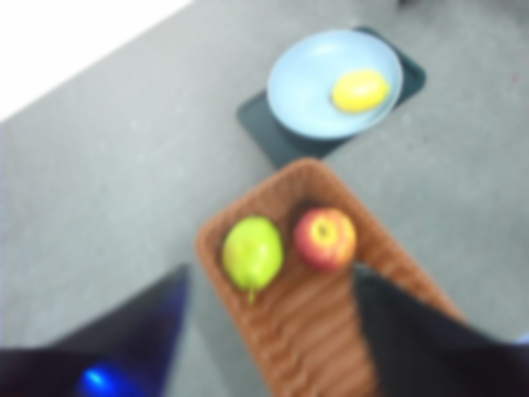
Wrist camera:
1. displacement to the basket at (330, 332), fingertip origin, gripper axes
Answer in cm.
7.1 centimeters right, 23.2 centimeters down, 24.8 centimeters forward
